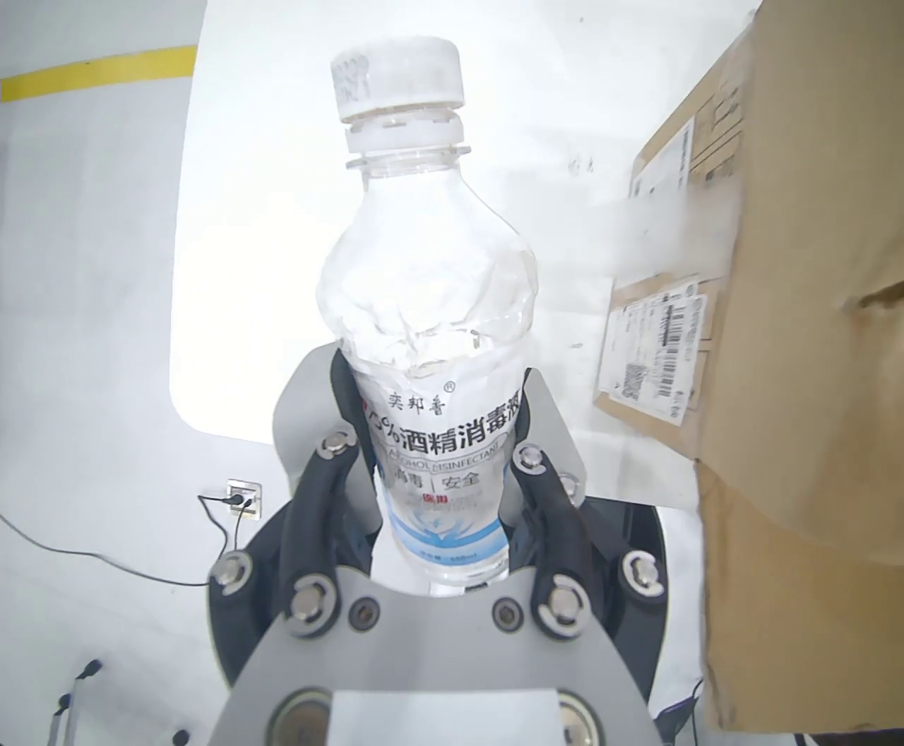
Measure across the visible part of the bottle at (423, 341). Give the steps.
True size: about 17.5 cm
Opposite edges: (409, 561), (443, 39)
Size in pixels = sqrt((443 - 409)^2 + (561 - 39)^2) = 523 px
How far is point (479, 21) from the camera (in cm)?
29.9
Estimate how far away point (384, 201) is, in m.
0.081
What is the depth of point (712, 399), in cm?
15.9
